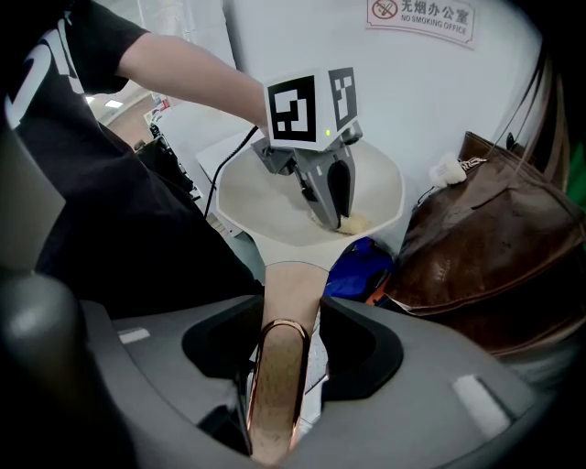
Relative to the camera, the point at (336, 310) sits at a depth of 2.7 in.
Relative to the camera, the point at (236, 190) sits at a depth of 8.9 in.
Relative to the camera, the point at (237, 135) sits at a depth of 22.6 in.
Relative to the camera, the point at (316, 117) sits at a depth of 3.3 in.
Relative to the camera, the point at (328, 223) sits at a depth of 7.6 in.
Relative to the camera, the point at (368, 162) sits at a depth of 9.9 in.
